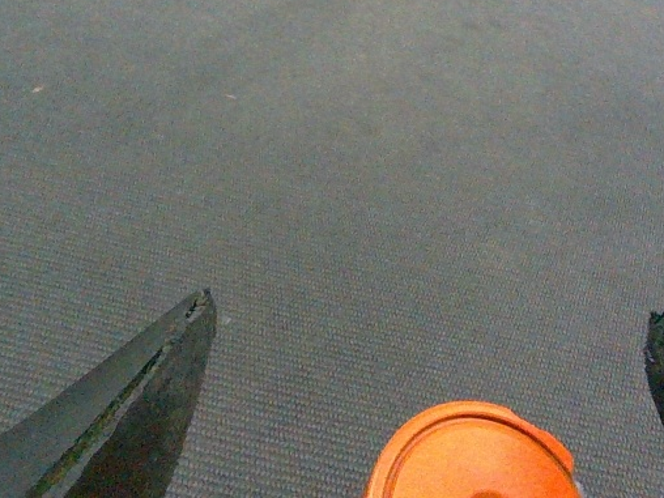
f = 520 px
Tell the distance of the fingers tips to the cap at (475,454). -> 29 mm
